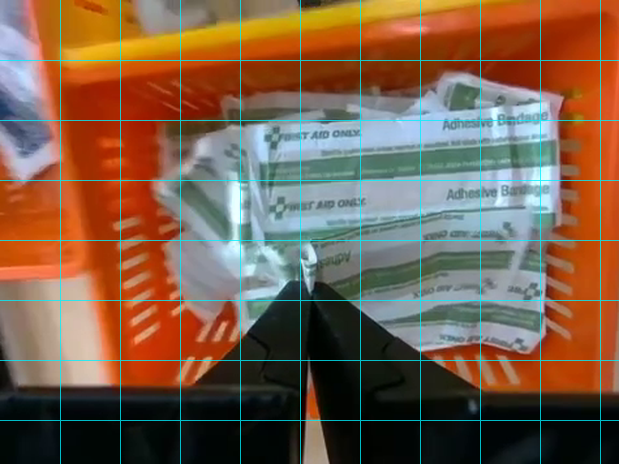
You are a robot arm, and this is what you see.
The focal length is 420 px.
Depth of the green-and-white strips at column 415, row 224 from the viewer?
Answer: Around 12.4 cm
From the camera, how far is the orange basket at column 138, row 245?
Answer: Around 14.9 cm
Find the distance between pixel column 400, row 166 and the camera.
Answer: Around 12.2 cm
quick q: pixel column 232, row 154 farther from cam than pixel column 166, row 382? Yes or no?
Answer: No
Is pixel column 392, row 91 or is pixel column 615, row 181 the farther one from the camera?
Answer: Pixel column 392, row 91
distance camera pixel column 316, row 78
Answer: Around 13.6 cm
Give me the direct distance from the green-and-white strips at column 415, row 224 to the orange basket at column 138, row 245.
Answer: Around 9.6 cm
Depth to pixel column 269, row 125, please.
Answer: Around 12.1 cm
